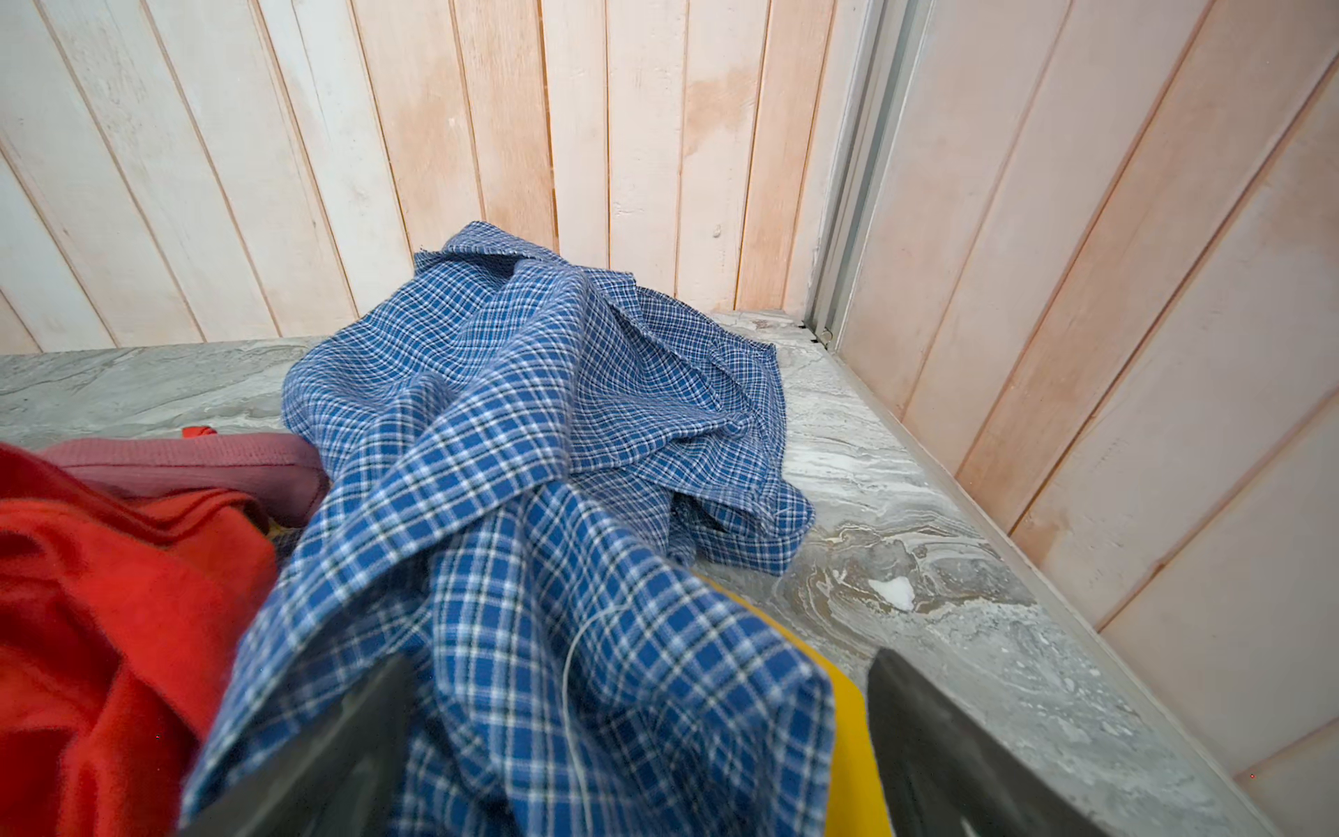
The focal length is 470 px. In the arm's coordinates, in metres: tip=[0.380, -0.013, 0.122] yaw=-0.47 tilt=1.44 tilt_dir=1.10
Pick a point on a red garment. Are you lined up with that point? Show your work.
Red garment: at (95, 616)
Going straight down, the gripper lands at: (632, 677)
Error right in the image ≈ -0.111 m
Error up in the image ≈ 0.009 m
Image right, in the arm's axes = (cos(yaw), sin(yaw)) = (cos(-0.47), sin(-0.47)) = (0.892, -0.453)
Image up, in the arm's axes = (-sin(yaw), cos(yaw)) = (0.453, 0.892)
Move = error right * image right + error up * image up = -0.111 * (0.892, -0.453) + 0.009 * (0.453, 0.892) = (-0.095, 0.058) m
Goal = tip + move = (0.380, -0.013) + (-0.095, 0.058) = (0.285, 0.045) m
Length of the move = sqrt((-0.095)^2 + 0.058^2) = 0.111 m
Lined up (within 0.02 m)? 0.111 >= 0.02, so no
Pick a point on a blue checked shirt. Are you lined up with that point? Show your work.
Blue checked shirt: at (542, 405)
Going straight down, the gripper lands at: (632, 677)
Error right in the image ≈ -0.023 m
Error up in the image ≈ 0.054 m
Image right, in the arm's axes = (cos(yaw), sin(yaw)) = (cos(-0.47), sin(-0.47)) = (0.892, -0.453)
Image up, in the arm's axes = (-sin(yaw), cos(yaw)) = (0.453, 0.892)
Move = error right * image right + error up * image up = -0.023 * (0.892, -0.453) + 0.054 * (0.453, 0.892) = (0.004, 0.059) m
Goal = tip + move = (0.380, -0.013) + (0.004, 0.059) = (0.384, 0.046) m
Length of the move = sqrt(0.004^2 + 0.059^2) = 0.059 m
Lined up (within 0.02 m)? 0.059 >= 0.02, so no
